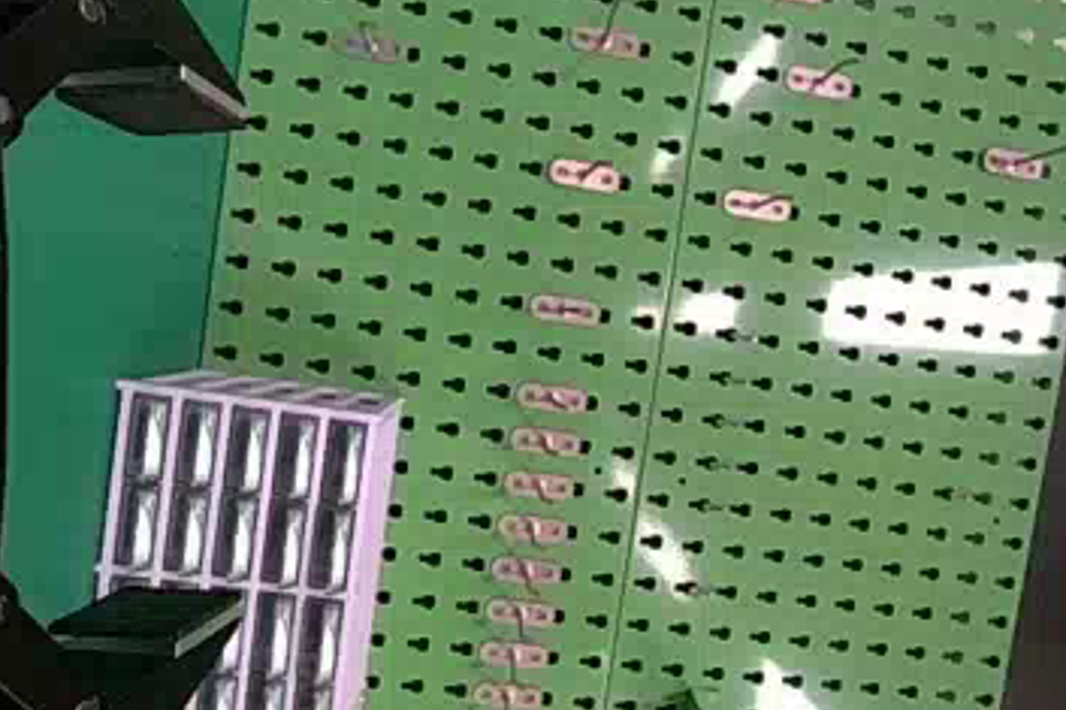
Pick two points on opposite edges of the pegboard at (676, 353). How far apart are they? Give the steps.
True span: about 98.7 cm
Edges: (209, 353), (1061, 353)
Apparent span = 1061 - 209 = 852 px
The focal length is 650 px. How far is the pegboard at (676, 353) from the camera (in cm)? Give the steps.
Depth = focal length * true span / apparent span = 650 * 98.7 / 852 = 75.3 cm
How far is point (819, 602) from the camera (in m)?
0.773
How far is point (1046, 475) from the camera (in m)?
0.858
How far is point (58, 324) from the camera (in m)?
0.470
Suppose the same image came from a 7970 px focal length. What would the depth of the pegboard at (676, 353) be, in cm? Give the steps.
Depth = focal length * true span / apparent span = 7970 * 98.7 / 852 = 923.3 cm
